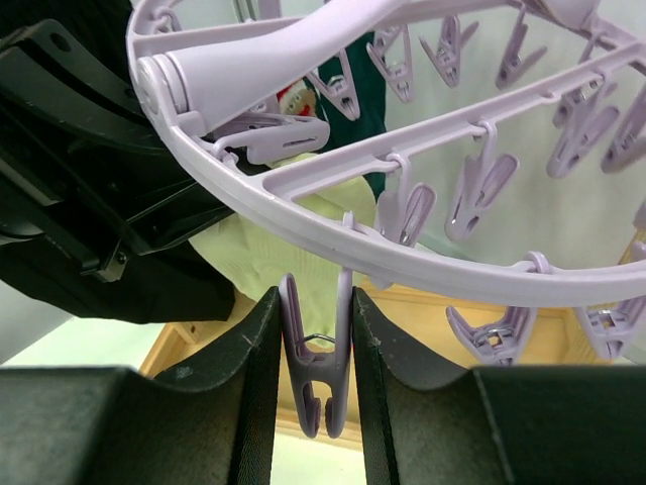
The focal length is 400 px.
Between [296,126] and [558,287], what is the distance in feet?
0.42

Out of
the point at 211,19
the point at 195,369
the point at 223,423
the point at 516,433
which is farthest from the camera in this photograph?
the point at 211,19

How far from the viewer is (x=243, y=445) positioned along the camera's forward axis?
2.63 inches

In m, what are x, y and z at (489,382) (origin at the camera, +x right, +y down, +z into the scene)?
(0.015, 0.013, 0.035)

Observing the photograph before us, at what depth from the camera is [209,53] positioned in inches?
5.85

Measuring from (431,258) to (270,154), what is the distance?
9.2 centimetres

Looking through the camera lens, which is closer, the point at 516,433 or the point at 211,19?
the point at 516,433

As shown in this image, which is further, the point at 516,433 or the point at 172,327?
the point at 172,327

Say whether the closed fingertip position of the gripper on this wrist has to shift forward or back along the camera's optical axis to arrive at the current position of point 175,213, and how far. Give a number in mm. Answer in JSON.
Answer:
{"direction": "forward", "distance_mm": 54}

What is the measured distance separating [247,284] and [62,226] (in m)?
0.11

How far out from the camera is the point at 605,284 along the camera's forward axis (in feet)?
0.44

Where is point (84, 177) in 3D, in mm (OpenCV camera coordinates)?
(-102, -29, 169)

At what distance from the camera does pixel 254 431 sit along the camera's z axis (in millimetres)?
77

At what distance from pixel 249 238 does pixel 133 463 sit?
0.20m

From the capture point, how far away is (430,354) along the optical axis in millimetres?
87

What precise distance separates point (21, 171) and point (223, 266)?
12.0cm

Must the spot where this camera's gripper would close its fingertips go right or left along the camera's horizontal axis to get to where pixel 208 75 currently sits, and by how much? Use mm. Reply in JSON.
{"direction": "left", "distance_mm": 40}

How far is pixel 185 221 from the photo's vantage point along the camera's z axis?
0.20 meters

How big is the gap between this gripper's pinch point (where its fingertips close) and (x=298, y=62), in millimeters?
97

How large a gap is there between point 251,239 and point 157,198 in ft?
0.19

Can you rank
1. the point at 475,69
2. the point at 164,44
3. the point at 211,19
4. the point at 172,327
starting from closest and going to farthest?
the point at 164,44
the point at 475,69
the point at 172,327
the point at 211,19

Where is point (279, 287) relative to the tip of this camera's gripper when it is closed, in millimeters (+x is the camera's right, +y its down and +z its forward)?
(-13, -5, -7)

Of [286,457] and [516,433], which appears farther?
[286,457]

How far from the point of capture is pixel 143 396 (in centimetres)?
3.7

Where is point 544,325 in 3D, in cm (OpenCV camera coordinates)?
(30.8, 11.3, 53.9)

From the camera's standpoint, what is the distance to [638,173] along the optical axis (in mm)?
404

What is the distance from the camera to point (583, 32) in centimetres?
30.1
